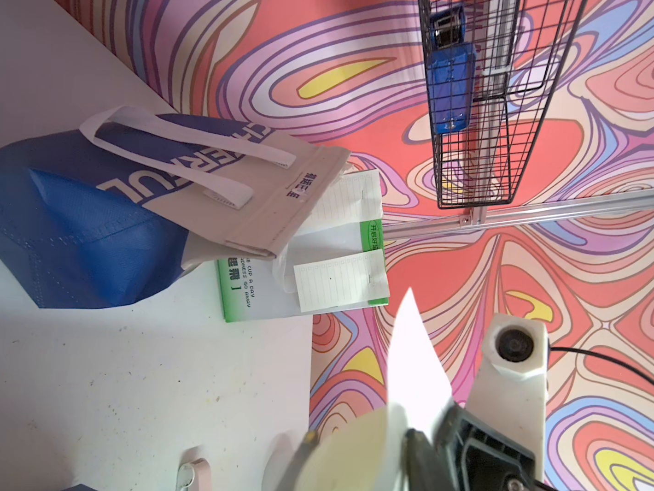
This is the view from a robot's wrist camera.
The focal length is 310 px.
Question: whats the distance to the white receipt at column 349, row 202 from the gripper fingers
In inches, please. Answer in JSON.
Answer: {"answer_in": 16.2}

Question: Quick one: lateral offset from the jaws to the blue-white bag at column 85, row 204, in inches? Answer in JSON. Positive means right.
Answer: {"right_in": -7.4}

Question: how far in front of the tool tip is the blue-white bag at column 85, row 204, along the approach
In inches, please. Answer in JSON.
Answer: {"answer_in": 5.7}

